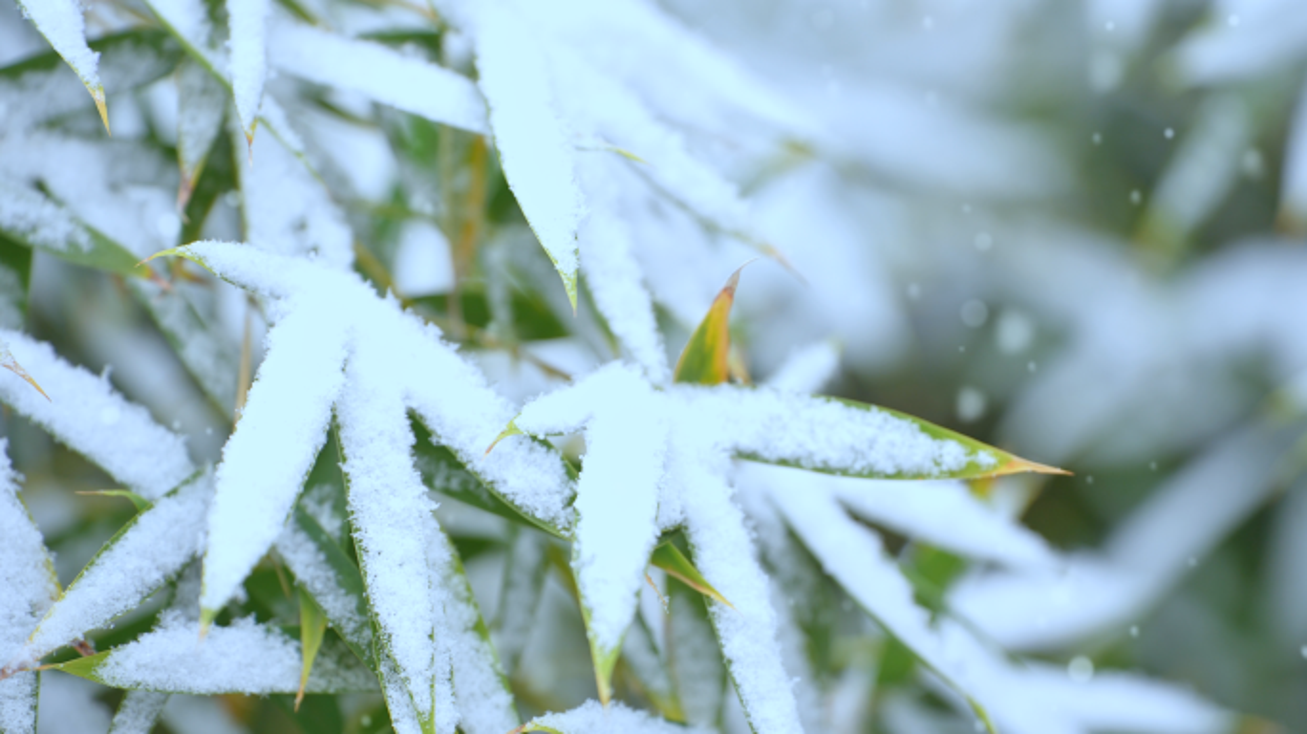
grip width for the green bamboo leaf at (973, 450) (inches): 0.6
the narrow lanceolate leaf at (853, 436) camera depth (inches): 11.6
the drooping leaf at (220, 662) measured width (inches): 0.7
